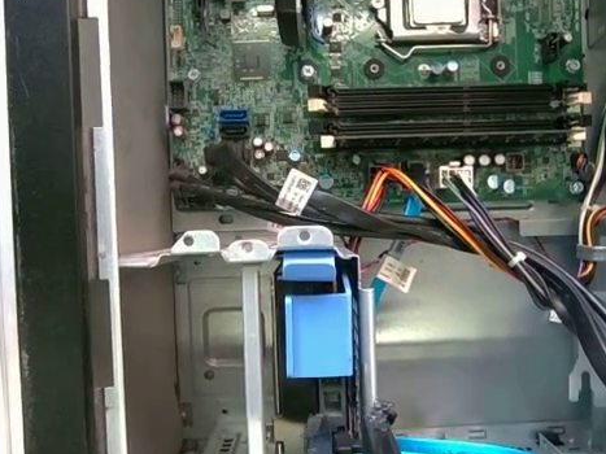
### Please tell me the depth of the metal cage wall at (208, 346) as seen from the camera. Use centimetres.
31 centimetres

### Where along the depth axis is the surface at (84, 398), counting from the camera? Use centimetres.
15 centimetres

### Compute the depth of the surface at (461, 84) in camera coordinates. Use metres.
0.30 metres

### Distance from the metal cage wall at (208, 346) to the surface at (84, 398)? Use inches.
7 inches

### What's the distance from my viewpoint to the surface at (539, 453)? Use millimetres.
296 millimetres

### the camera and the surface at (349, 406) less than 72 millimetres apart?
No

